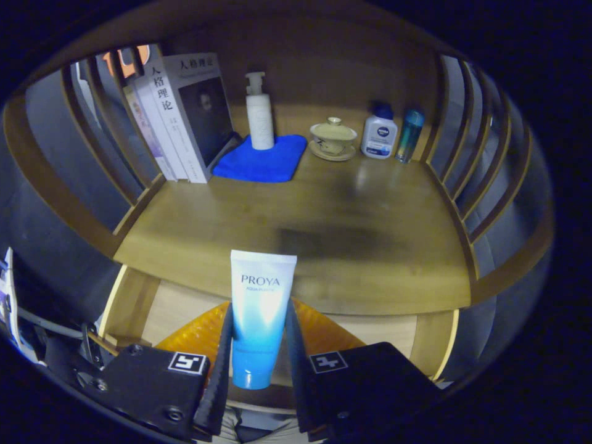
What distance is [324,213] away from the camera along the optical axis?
0.861 feet

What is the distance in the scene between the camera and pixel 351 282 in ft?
0.65

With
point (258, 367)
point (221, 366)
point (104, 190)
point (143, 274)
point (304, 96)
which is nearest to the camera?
point (221, 366)

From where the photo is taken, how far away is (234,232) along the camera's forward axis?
0.784ft

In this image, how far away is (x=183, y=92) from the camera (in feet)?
0.59

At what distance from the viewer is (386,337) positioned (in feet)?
0.82

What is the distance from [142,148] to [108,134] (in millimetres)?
78

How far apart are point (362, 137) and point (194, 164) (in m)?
0.32

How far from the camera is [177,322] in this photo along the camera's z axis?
0.25 meters

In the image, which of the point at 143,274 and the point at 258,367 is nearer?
the point at 258,367

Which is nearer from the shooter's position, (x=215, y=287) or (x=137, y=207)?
(x=215, y=287)

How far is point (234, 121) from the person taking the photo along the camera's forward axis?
346 millimetres

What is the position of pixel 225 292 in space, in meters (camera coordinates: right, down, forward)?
(-0.071, 0.085, 0.186)

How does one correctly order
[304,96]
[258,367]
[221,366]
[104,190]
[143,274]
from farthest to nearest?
1. [304,96]
2. [143,274]
3. [104,190]
4. [258,367]
5. [221,366]

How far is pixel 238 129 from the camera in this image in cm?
36.4

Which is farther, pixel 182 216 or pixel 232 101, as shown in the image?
pixel 232 101

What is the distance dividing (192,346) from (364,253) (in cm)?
20.3

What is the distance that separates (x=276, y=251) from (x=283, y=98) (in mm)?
312

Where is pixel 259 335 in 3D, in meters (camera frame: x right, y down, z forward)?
(-0.021, 0.089, 0.113)

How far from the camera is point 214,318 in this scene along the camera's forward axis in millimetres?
105

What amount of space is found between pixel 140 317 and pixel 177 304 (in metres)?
0.08

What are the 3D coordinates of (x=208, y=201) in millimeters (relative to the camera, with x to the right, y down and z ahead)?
(-130, -35, 275)

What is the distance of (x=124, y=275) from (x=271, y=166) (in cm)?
31.0
